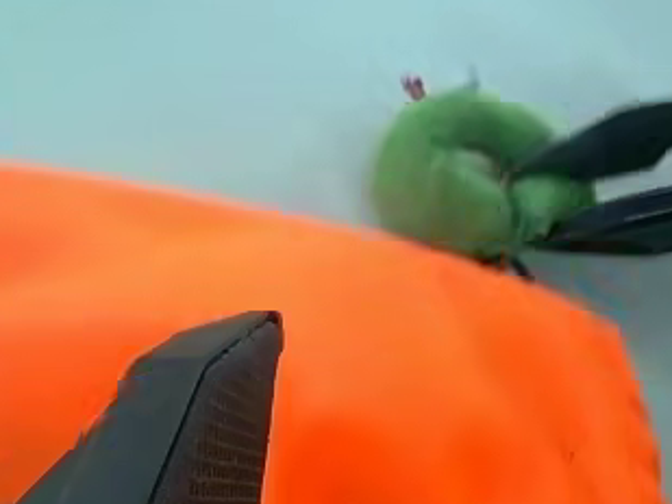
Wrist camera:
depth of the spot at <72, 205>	0.187 m
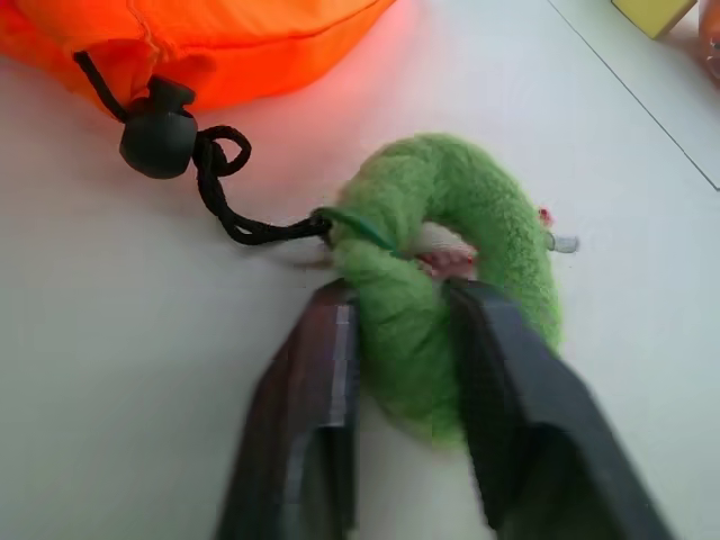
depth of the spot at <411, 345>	0.084 m
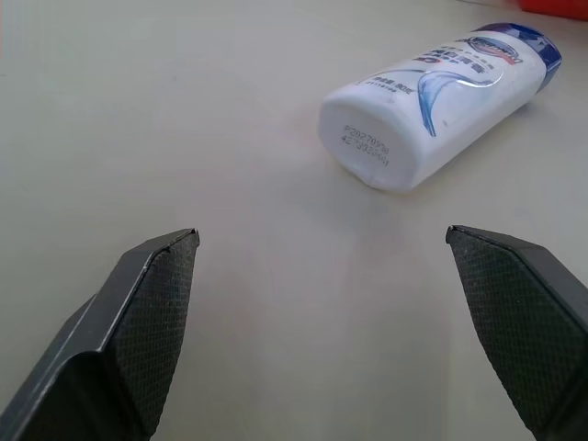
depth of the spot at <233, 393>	0.085 m
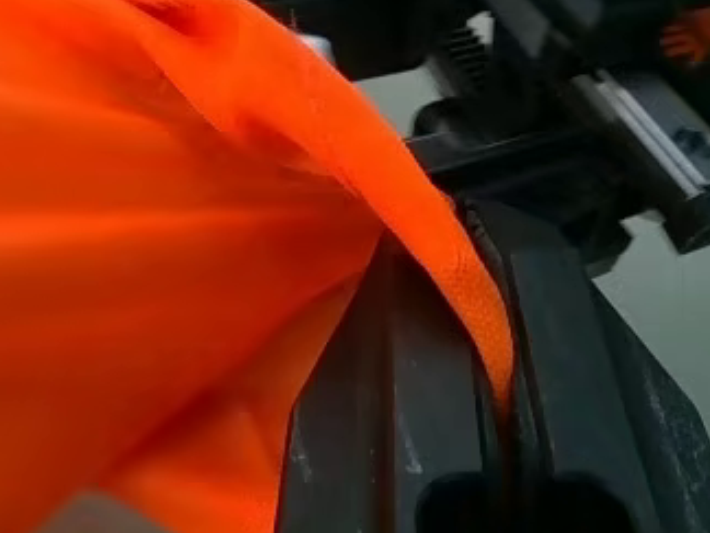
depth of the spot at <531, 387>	0.067 m
